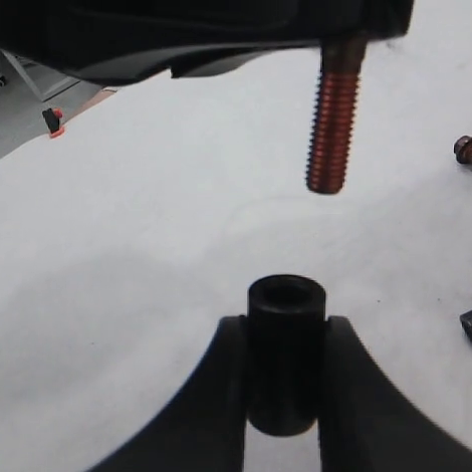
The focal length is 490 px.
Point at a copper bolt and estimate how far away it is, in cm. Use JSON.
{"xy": [342, 54], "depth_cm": 9.6}
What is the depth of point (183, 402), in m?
0.08
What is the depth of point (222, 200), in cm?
38.8
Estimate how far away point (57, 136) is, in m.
0.56
